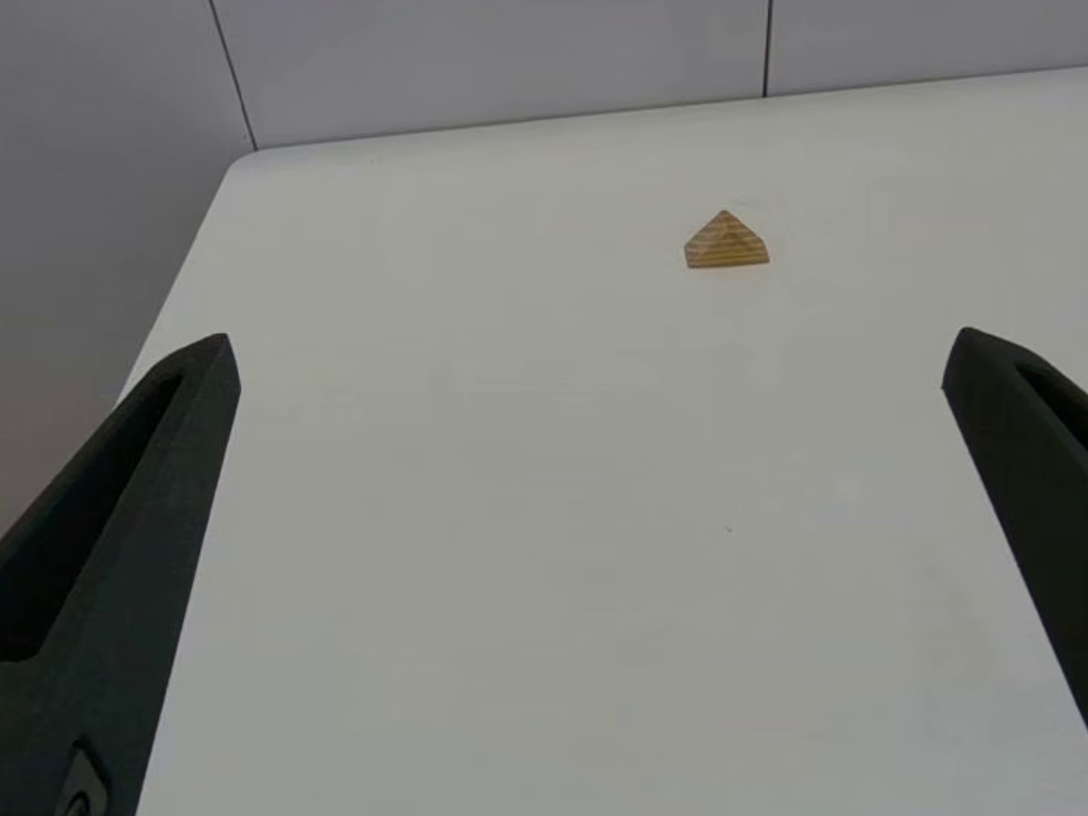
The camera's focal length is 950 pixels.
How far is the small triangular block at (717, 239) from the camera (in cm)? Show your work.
Actual span ≈ 4.1 cm
Edge pixels: (688, 242), (758, 236)
Apparent span = √((758 − 688)² + (242 − 236)²) = 70 px
Depth = focal length × actual span ÷ apparent span = 950 × 4.1 ÷ 70 = 55.6 cm
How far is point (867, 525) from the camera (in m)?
0.400
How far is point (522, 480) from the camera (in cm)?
43.8
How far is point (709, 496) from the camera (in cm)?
42.1
